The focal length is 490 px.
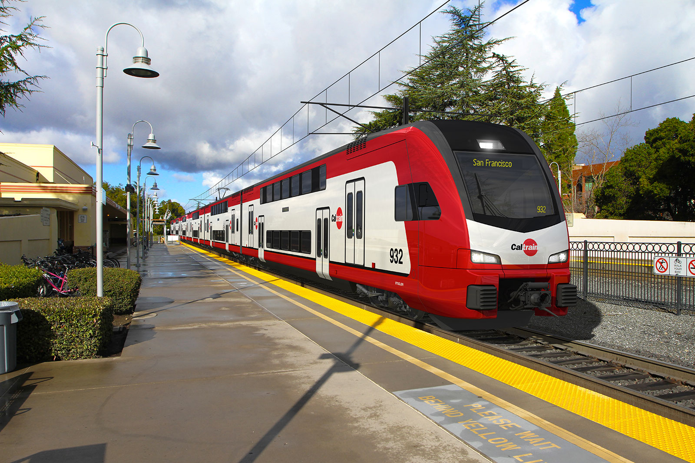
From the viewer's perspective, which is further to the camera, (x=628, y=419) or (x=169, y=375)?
(x=169, y=375)

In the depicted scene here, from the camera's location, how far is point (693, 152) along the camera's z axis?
3859 centimetres

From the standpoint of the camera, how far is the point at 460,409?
505 cm

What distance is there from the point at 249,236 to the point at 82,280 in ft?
39.2

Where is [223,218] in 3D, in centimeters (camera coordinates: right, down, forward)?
(-785, -85, 3112)

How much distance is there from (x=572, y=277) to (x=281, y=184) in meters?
9.97

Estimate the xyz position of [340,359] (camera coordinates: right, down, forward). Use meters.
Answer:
(-0.10, 1.81, 6.94)

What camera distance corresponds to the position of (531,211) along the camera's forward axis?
7.81 meters

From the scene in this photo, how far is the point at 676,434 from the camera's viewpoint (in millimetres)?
4559

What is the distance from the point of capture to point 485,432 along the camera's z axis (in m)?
4.48

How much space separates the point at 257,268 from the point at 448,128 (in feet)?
58.0

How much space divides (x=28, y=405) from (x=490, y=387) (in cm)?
505

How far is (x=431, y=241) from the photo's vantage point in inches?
312

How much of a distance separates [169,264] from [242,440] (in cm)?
2474

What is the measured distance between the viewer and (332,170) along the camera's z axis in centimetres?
1238

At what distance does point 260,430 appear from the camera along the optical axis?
14.9ft

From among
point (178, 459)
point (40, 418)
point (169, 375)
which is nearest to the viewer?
point (178, 459)

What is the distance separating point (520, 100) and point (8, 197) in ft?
90.3

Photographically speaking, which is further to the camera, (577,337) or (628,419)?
(577,337)

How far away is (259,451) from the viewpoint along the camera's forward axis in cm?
411

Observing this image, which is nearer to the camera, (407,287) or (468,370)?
(468,370)

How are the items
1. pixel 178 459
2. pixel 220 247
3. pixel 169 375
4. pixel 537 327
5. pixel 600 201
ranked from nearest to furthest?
pixel 178 459
pixel 169 375
pixel 537 327
pixel 220 247
pixel 600 201

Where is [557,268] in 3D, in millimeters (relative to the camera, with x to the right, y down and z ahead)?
(3327, 593, 7801)
